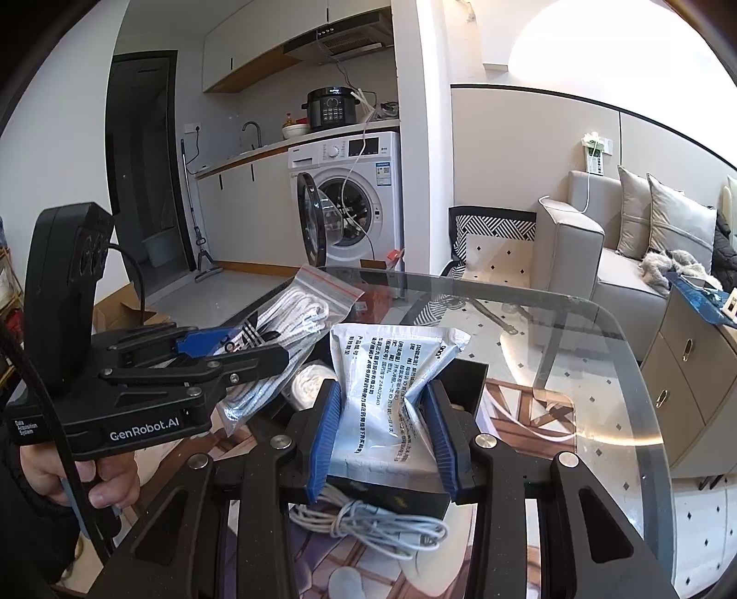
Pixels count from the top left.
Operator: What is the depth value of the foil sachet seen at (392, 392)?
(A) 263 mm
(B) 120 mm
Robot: B
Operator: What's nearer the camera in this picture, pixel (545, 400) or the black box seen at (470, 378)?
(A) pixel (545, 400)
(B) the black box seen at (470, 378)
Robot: B
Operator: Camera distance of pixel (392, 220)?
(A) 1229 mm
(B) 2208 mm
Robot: A
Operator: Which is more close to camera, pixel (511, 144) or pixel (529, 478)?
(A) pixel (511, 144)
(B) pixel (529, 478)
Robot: B
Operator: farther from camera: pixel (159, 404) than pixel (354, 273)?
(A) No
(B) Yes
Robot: A
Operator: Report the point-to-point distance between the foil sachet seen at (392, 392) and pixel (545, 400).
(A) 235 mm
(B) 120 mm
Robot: A
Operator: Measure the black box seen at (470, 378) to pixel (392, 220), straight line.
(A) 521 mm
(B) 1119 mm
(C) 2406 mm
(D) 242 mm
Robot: B
